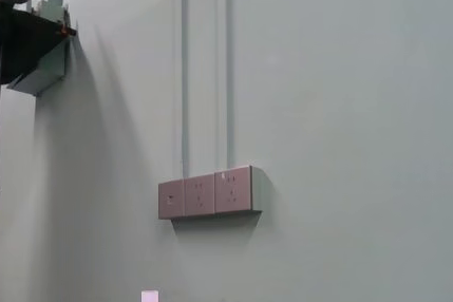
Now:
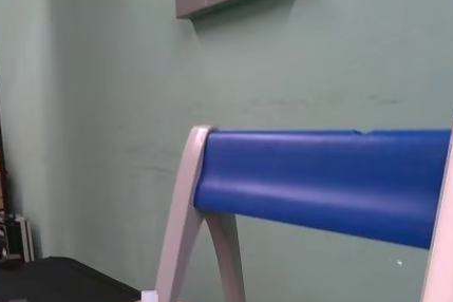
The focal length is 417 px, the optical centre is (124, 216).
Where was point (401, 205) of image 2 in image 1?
out of view
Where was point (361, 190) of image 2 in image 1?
out of view
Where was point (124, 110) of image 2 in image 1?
[106, 283]
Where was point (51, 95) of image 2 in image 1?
[39, 255]
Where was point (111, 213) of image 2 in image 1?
out of view
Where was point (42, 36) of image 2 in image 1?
[38, 203]
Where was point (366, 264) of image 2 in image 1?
out of view
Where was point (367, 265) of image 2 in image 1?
out of view
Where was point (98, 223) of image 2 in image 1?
out of view
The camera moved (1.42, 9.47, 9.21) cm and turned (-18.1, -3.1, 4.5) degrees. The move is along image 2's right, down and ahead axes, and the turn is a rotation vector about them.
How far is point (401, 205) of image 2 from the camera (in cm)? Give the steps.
Match in image 1: out of view, so can't triangulate
Estimated depth ~ 24.1 cm
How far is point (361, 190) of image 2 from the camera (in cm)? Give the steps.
Match in image 1: out of view, so can't triangulate
Estimated depth ~ 26.0 cm
